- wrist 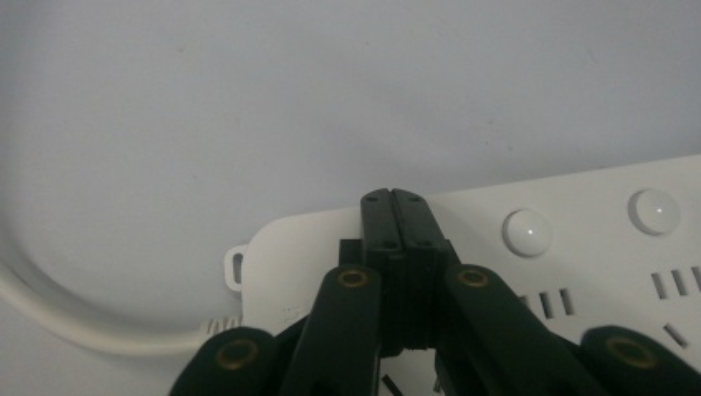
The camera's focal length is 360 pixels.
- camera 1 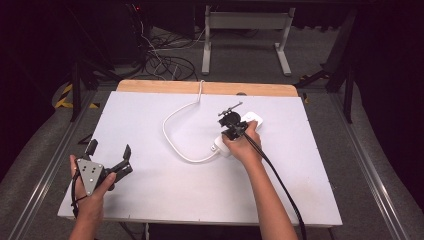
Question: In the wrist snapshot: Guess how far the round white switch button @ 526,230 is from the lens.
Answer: 11.7 cm

